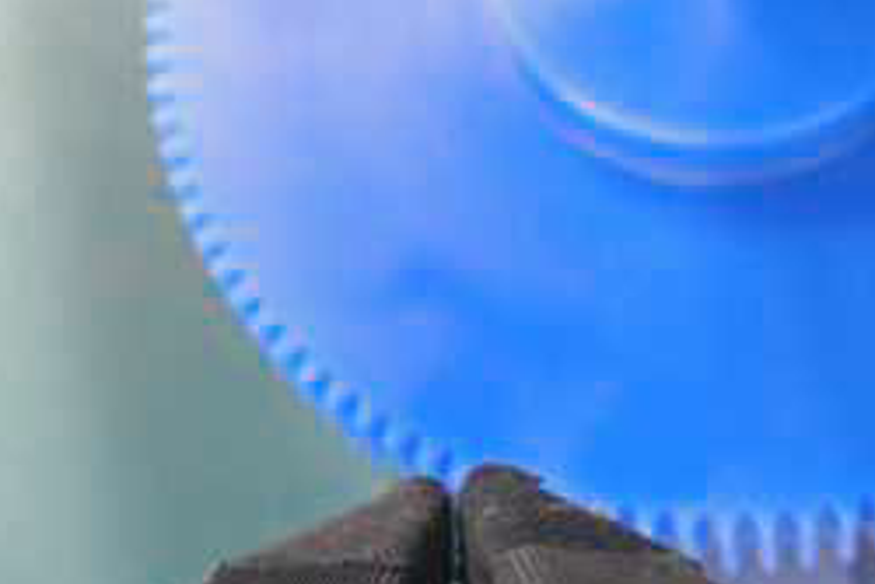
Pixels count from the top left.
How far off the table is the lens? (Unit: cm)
The camera is at 30.2 centimeters.

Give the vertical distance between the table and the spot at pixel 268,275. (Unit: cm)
It's 5.0 centimeters up.

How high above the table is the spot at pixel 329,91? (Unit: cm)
It's 5.1 centimeters up.

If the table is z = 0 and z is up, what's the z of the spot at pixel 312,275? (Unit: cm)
Its height is 5.0 centimeters.

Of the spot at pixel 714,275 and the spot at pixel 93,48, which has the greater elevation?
The spot at pixel 714,275 is higher.

